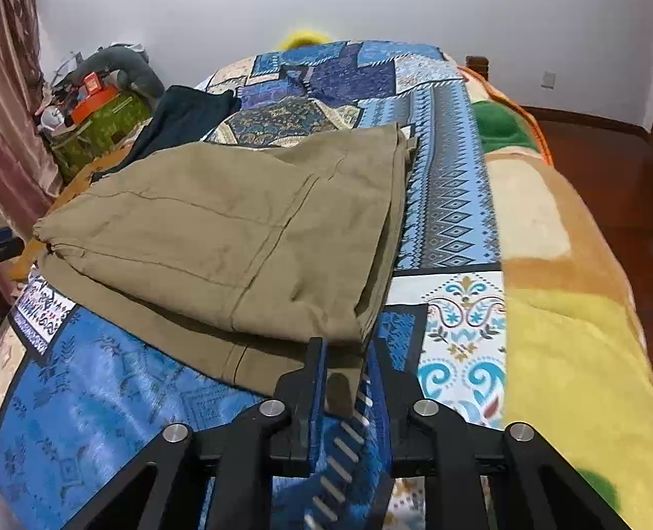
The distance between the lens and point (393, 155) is 0.297 meters.
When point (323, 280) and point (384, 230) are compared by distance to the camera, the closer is point (323, 280).
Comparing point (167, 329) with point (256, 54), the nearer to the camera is point (167, 329).
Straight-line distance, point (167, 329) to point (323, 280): 0.092 meters.
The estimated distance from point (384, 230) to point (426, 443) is 0.170 meters.
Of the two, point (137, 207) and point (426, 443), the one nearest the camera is point (426, 443).
